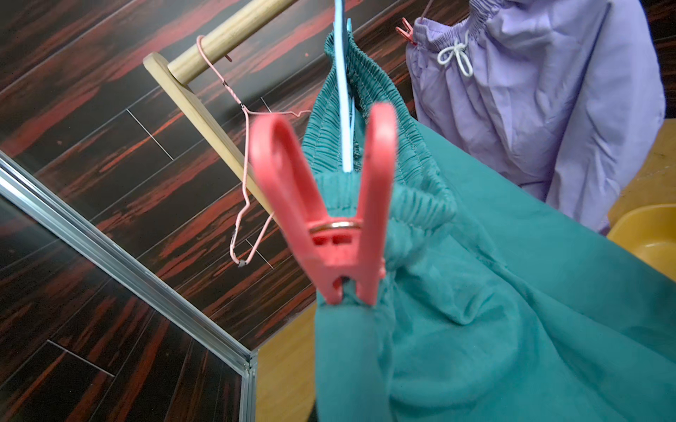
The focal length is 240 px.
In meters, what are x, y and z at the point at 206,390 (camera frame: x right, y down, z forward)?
(-0.333, 0.393, 0.561)

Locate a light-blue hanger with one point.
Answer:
(344,109)

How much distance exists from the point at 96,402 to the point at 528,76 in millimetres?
797

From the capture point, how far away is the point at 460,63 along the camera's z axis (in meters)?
0.374

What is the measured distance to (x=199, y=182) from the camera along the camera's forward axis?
517 millimetres

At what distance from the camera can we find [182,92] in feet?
1.040

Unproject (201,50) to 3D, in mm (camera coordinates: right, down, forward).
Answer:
(-187, -197, 304)

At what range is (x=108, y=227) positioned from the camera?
488mm

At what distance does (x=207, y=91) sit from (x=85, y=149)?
240 mm

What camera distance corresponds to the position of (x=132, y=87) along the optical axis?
434 mm

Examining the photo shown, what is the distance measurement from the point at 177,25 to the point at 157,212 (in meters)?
0.342

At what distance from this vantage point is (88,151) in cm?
44.2

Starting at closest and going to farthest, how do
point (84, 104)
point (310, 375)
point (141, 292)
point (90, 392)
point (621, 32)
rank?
point (310, 375)
point (621, 32)
point (90, 392)
point (84, 104)
point (141, 292)

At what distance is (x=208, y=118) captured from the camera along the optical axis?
0.346 m

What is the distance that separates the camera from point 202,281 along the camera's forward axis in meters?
0.589

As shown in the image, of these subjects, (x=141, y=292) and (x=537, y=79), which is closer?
(x=537, y=79)

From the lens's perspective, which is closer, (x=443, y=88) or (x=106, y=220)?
(x=443, y=88)

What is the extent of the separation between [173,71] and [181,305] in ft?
1.654
